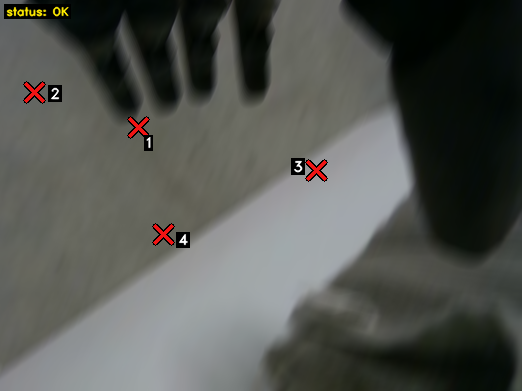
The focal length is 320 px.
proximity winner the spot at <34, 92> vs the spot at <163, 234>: the spot at <34, 92>
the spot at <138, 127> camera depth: 610 millimeters
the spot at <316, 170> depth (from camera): 747 millimeters
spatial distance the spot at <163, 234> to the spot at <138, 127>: 215 millimeters
